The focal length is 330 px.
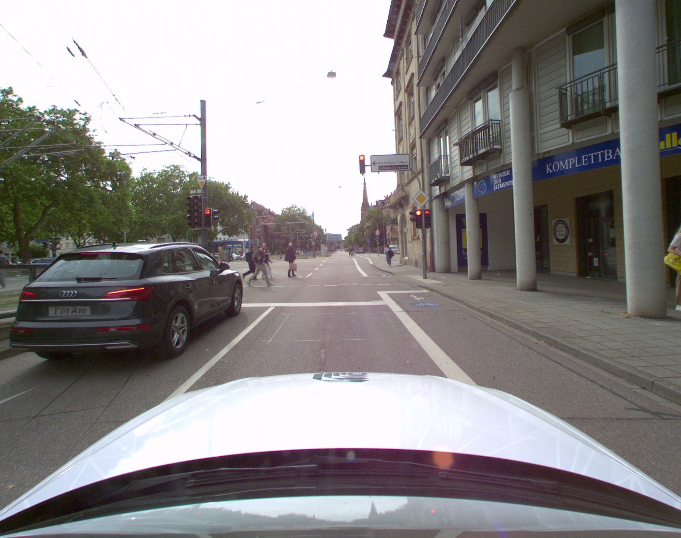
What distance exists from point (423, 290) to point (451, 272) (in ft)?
21.5

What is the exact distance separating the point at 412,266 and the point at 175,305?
1841cm

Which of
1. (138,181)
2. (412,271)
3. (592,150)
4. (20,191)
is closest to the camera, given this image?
(592,150)

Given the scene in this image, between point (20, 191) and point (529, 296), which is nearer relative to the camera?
point (529, 296)

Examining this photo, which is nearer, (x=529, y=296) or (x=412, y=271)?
(x=529, y=296)

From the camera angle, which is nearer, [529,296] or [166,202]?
[529,296]

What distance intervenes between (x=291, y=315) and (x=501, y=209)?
13872mm

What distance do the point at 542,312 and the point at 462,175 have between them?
26.3 ft

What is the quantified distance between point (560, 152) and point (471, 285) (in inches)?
179

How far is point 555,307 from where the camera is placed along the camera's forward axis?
23.1ft

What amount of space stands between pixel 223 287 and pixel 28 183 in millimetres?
33693

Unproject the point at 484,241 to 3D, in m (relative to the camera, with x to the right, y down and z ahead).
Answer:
(7.36, -1.44, 17.15)

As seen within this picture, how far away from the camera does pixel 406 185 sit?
876 inches

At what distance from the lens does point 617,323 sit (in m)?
5.56

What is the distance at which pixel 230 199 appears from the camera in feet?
244

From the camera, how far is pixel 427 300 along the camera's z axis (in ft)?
29.4

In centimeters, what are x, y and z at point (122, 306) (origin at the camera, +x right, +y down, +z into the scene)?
(-265, 44, 405)

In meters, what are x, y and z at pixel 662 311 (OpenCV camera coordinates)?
(5.95, 0.76, 6.32)

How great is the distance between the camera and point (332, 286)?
12645 mm

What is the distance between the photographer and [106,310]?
4.02m

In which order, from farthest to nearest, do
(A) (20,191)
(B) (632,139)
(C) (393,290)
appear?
(A) (20,191)
(C) (393,290)
(B) (632,139)

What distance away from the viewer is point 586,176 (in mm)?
11855

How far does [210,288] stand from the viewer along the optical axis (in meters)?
6.01
